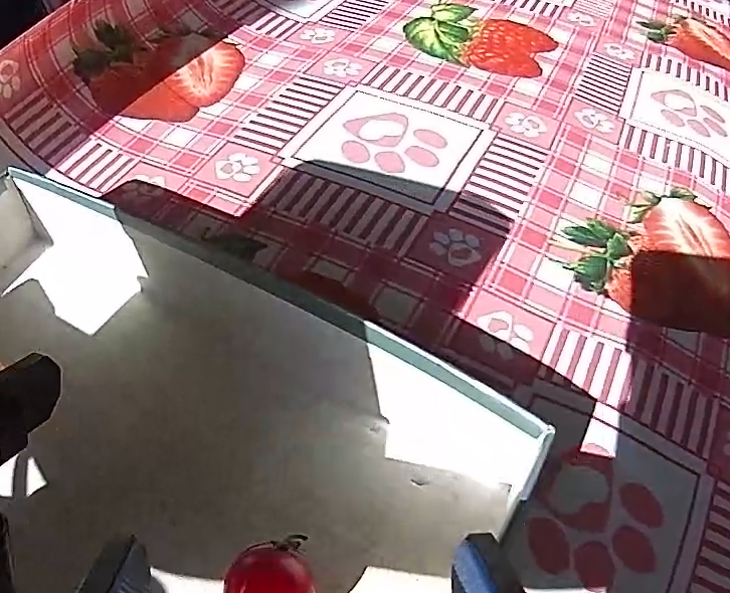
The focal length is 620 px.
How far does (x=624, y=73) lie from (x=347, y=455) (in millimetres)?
281

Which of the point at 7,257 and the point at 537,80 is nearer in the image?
the point at 7,257

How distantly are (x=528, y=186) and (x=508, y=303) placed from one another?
6.5 centimetres

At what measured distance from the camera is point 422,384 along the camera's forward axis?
6.28 inches

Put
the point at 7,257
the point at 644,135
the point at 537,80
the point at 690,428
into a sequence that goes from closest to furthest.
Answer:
the point at 690,428 < the point at 7,257 < the point at 644,135 < the point at 537,80

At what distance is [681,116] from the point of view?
0.297m

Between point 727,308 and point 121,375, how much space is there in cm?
22.6

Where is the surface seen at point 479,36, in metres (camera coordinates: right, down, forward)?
(0.069, -0.153, 0.337)

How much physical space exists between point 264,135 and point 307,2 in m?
0.141

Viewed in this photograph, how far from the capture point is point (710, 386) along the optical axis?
194 mm

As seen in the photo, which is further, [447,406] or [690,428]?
[690,428]

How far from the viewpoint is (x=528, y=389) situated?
192 millimetres

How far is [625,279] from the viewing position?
222 mm

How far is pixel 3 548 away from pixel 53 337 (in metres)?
0.126

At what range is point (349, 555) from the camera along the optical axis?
0.153 metres

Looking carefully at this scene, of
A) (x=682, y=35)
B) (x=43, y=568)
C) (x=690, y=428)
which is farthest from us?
(x=682, y=35)

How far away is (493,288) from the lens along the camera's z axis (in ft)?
0.710

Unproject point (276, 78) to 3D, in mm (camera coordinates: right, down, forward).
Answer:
(-42, -112, 299)

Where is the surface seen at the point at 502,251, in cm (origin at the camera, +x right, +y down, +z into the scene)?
(5.1, -1.7, 22.7)

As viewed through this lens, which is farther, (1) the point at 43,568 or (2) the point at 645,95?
(2) the point at 645,95

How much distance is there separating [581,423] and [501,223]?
0.285ft

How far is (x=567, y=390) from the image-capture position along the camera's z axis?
0.628 feet

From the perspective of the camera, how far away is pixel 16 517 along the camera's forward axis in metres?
0.153
